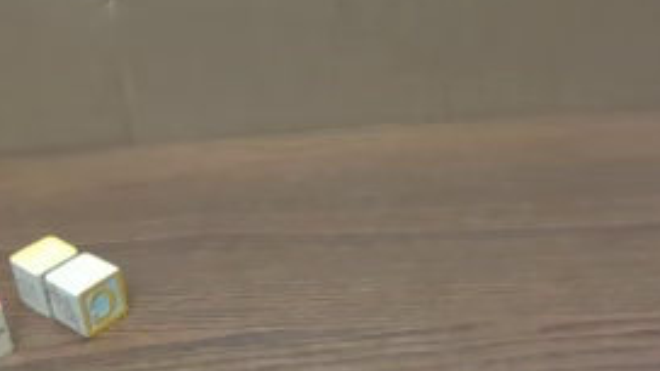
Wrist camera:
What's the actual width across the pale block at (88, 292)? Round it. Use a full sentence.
A gripper closing on the pale block at (88, 292) needs an opening of about 4 centimeters.
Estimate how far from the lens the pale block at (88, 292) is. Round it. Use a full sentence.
From the lens, the pale block at (88, 292) is about 42 centimeters away.
